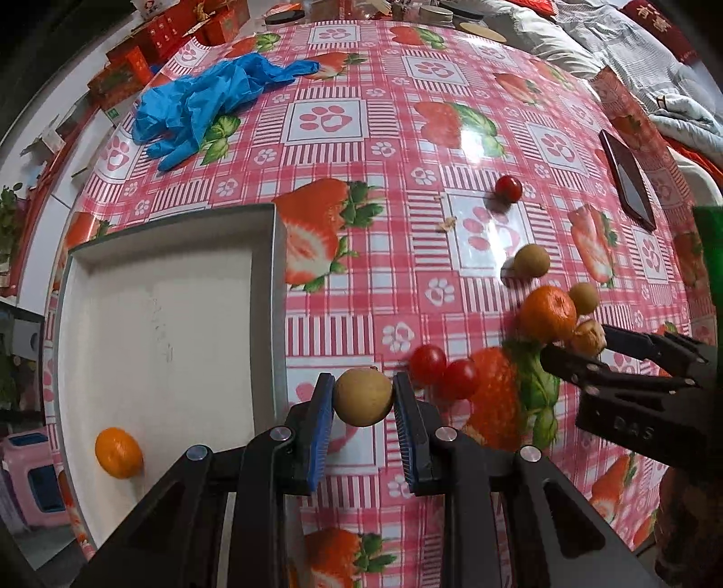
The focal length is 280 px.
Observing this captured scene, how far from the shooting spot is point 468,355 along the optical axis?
0.551ft

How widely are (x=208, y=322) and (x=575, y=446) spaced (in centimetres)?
28.5

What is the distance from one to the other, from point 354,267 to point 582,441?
0.737 ft

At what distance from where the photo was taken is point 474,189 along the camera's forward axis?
0.649 feet

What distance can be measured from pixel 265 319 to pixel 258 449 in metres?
0.107

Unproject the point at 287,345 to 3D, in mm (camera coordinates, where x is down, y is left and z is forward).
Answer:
(22, 47, 166)

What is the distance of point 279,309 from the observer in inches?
5.82

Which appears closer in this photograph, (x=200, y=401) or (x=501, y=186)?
(x=200, y=401)

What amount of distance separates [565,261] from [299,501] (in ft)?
0.877

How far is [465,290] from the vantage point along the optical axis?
0.583 feet

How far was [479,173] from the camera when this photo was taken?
20.2 centimetres

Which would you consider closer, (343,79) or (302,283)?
(302,283)

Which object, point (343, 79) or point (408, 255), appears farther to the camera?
point (343, 79)

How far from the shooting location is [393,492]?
146mm

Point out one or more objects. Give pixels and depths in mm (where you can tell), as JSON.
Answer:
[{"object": "tan longan", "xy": [364, 397], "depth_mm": 105}, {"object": "small orange", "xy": [119, 453]}, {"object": "blue glove", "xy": [213, 100], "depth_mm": 182}]

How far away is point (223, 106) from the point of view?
204 mm

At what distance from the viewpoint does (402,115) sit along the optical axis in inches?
8.49

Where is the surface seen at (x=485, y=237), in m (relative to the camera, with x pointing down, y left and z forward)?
(-0.053, -0.090, 0.188)
